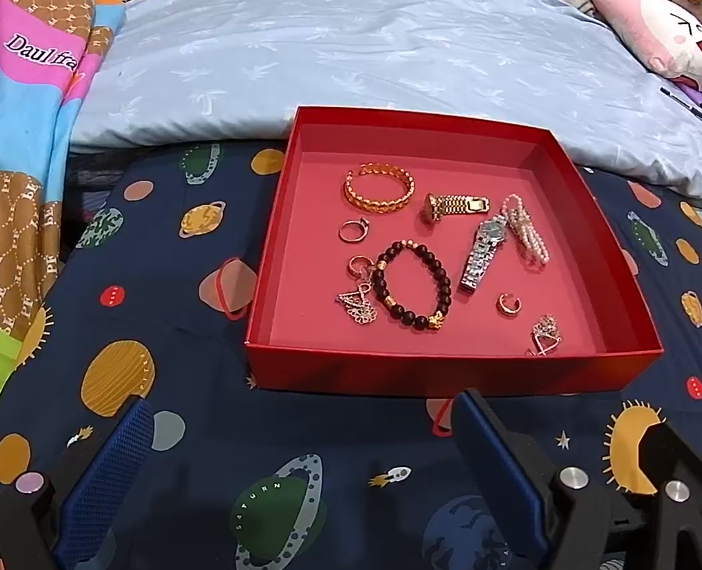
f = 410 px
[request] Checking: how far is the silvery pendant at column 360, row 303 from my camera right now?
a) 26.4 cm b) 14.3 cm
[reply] a) 26.4 cm
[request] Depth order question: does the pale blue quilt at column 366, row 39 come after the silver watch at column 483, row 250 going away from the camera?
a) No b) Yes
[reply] b) Yes
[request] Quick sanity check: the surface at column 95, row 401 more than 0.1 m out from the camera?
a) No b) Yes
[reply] b) Yes
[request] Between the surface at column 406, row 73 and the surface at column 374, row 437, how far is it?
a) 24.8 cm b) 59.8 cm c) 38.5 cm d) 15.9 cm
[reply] c) 38.5 cm
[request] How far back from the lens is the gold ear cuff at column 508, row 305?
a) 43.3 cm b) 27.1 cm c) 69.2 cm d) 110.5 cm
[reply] b) 27.1 cm
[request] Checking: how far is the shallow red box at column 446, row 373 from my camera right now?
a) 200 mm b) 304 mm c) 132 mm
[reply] a) 200 mm
